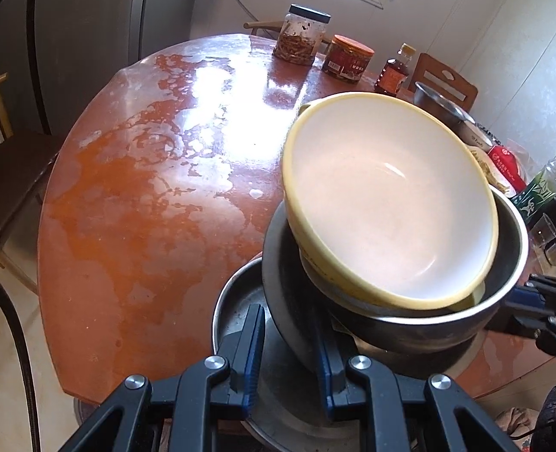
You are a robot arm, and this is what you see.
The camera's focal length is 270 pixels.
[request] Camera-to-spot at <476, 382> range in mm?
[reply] Estimated at 180 mm.
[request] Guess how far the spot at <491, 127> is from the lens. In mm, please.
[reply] Maybe 951 mm.
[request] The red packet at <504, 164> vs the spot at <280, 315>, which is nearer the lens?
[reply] The closer one is the spot at <280, 315>.
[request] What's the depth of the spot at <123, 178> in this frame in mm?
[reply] The spot at <123, 178> sits about 215 mm away.
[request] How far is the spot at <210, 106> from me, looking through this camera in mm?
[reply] 319 mm.
